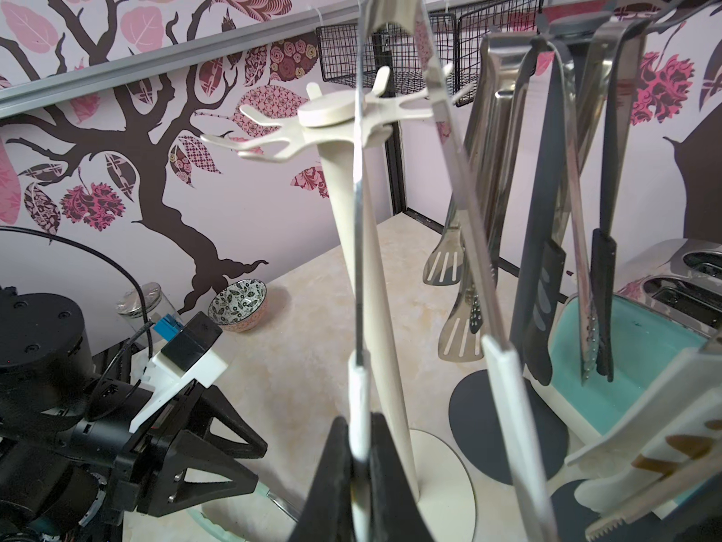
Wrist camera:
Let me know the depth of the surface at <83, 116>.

Around 48.2 centimetres.

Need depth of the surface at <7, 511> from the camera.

The surface at <7, 511> sits about 32.2 centimetres away.

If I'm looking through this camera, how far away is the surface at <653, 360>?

Maybe 26.4 centimetres.

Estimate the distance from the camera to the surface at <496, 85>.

It's about 16.9 centimetres away.

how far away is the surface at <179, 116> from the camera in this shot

Approximately 54.5 centimetres.

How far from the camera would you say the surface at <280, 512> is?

It's roughly 38.1 centimetres from the lens.

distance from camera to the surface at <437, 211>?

77.4 centimetres from the camera.

